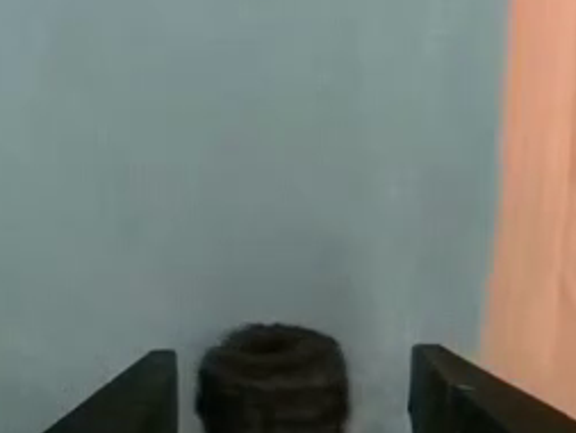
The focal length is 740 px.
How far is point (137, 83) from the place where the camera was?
0.116m

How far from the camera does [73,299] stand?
0.110 m

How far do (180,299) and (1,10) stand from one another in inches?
2.12

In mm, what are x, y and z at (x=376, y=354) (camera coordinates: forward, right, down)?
(117, 14, 22)

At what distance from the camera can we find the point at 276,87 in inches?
4.74

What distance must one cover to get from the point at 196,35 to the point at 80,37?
1.8 cm

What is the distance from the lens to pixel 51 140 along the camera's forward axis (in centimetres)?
11.3

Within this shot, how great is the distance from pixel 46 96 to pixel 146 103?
1.6cm

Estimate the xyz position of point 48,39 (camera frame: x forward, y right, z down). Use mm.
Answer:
(115, -38, -28)

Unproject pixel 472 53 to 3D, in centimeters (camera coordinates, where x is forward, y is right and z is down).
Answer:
(12.7, 3.0, -2.7)

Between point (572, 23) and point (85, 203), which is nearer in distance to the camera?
point (85, 203)

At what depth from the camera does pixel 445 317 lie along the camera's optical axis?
121 mm

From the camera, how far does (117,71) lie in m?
0.116

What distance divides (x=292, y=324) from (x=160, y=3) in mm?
55

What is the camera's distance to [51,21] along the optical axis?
11.5 centimetres

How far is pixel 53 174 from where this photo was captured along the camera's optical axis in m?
0.112

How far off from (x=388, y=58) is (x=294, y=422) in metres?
0.061

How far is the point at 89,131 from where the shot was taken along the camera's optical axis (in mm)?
114

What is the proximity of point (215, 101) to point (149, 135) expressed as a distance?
0.47 inches
